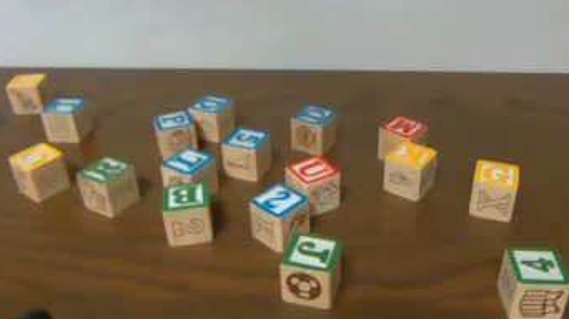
Of the spot at (x=300, y=22) and the spot at (x=27, y=230), the one sitting further away is the spot at (x=300, y=22).
The distance from the camera to the spot at (x=108, y=47) is 25.2 inches.
The distance of the spot at (x=108, y=47) from the spot at (x=27, y=230) is about 11.9 inches.
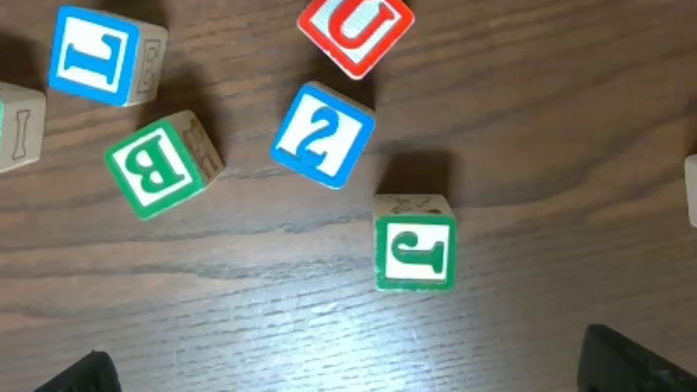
The distance from the camera to the spot at (x=564, y=2) is 8.4 inches.
The distance of the spot at (x=29, y=107) from the spot at (x=564, y=2) is about 8.5 inches.
